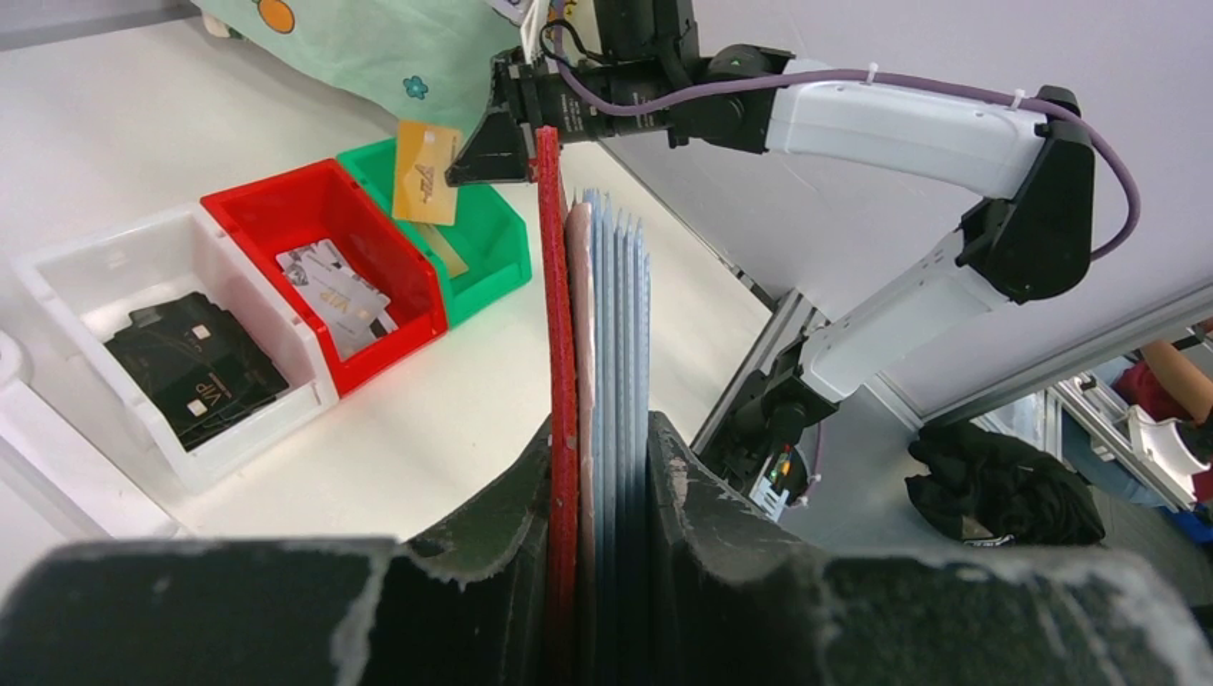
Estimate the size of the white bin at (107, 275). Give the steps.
Physical size ≈ 18.4 cm
Opposite edges: (103, 233), (270, 444)
Apparent size = √((270 − 103)² + (444 − 233)²) = 269 px
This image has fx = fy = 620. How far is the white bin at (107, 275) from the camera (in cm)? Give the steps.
Depth = focal length × physical size / apparent size = 620 × 18.4 / 269 = 42.4 cm
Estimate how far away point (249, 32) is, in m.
0.578
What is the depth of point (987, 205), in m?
0.480
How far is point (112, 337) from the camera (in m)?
0.447
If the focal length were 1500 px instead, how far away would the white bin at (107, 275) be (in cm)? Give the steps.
Depth = focal length × physical size / apparent size = 1500 × 18.4 / 269 = 102.6 cm
